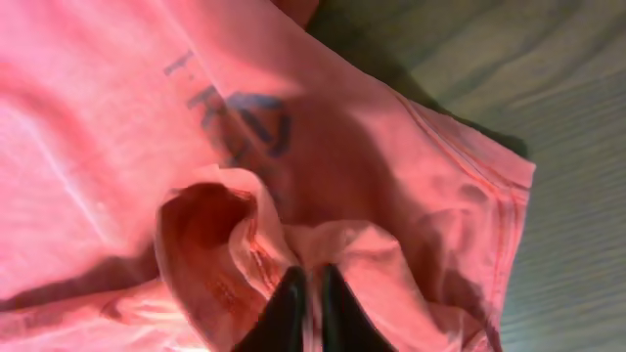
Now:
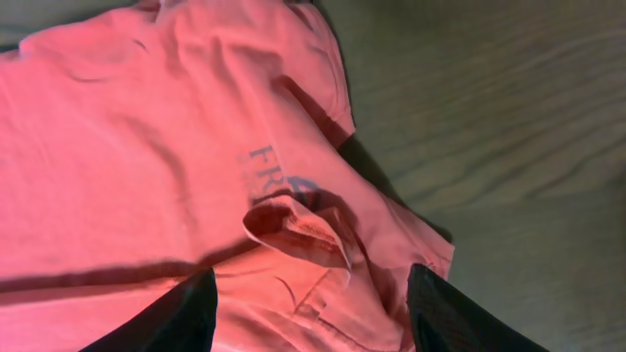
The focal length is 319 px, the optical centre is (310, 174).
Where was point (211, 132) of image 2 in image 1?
[91, 45]
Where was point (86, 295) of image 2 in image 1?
[15, 314]
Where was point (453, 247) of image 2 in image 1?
[532, 166]
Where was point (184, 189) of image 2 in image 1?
[84, 149]
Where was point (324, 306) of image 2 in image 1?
hidden
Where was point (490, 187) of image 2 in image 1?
[598, 43]
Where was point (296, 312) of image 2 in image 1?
hidden
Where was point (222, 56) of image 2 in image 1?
out of view
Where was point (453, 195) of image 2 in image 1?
[525, 73]
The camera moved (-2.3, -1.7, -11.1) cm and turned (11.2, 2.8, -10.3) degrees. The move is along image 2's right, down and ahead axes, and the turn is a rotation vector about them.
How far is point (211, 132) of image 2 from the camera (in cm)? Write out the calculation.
Same point in image 1: (91, 45)
Lens distortion: small
Without the rotation = (91, 45) rotated by (-11.2, -2.8, 10.3) degrees = (104, 74)
Disparity in x = 104 - 211 = -107 px
Pixels from centre = 104 - 310 = -206 px
Depth = (focal length * move right - pixels from centre * move ahead) / disparity = (319 * (-2.3) - (-206) * (-11.1)) / (-107) = (-733.7 - 2286.6) / (-107) = -3020.3 / (-107) = 28.2 cm
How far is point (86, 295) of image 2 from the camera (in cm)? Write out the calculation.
Same point in image 1: (15, 314)
Lens distortion: small
Without the rotation = (15, 314) rotated by (-11.2, -2.8, 10.3) degrees = (-78, 338)
Disparity in x = -78 - 86 = -164 px
Pixels from centre = -78 - 310 = -388 px
Depth = (focal length * move right - pixels from centre * move ahead) / disparity = (319 * (-2.3) - (-388) * (-11.1)) / (-164) = (-733.7 - 4306.8) / (-164) = -5040.5 / (-164) = 30.7 cm
